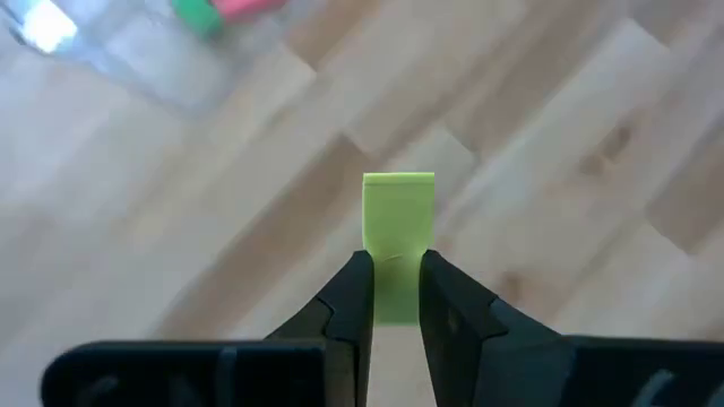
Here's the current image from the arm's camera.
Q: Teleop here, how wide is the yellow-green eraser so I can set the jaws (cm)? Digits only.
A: 1.7
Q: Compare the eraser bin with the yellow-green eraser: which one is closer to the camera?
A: yellow-green eraser
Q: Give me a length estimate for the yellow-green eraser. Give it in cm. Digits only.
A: 4.4
